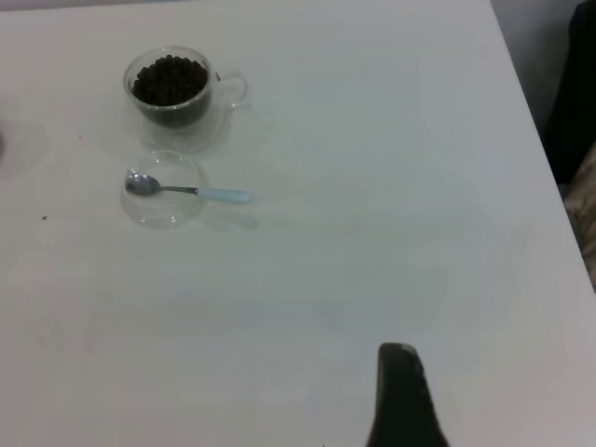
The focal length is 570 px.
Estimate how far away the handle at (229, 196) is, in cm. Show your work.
Actual span ~ 5.5 cm
Endpoints: (198, 192), (252, 199)
Span in the image = sqrt((252 - 198)**2 + (199 - 192)**2) = 54 px
Distance = focal length * actual span / span in the image = 570 * 5.5 / 54 = 58.1 cm
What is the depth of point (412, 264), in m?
0.520
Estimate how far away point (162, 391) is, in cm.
46.7
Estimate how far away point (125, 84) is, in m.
0.553
